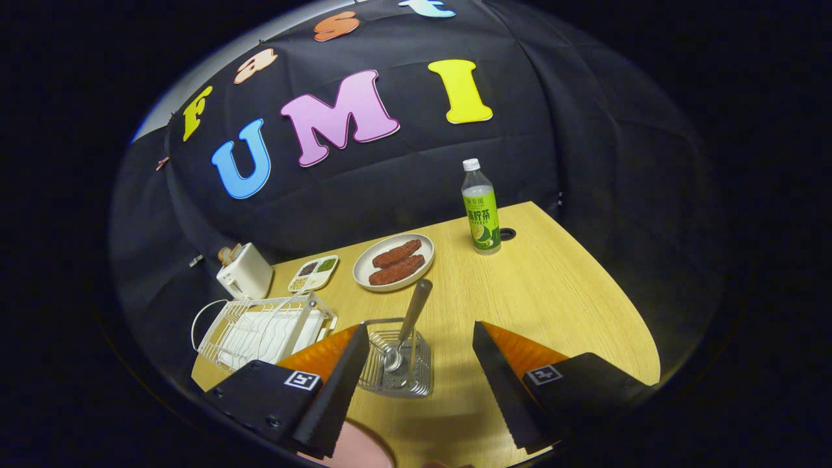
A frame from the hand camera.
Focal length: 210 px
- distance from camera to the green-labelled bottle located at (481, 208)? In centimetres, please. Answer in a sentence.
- Relative to the camera, the green-labelled bottle located at (481, 208) sits at a depth of 36.6 centimetres.
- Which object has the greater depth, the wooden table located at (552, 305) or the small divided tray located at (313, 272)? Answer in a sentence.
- Comparing the wooden table located at (552, 305) with the small divided tray located at (313, 272), the object at greater depth is the small divided tray.
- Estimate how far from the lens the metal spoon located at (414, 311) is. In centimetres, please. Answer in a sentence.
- The metal spoon located at (414, 311) sits 17.9 centimetres from the camera.
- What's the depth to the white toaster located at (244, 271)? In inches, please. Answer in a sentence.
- In this image, the depth of the white toaster located at (244, 271) is roughly 18.8 inches.
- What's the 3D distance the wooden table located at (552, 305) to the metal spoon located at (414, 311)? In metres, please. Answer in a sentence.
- Between the wooden table located at (552, 305) and the metal spoon located at (414, 311), the distance is 0.225 metres.
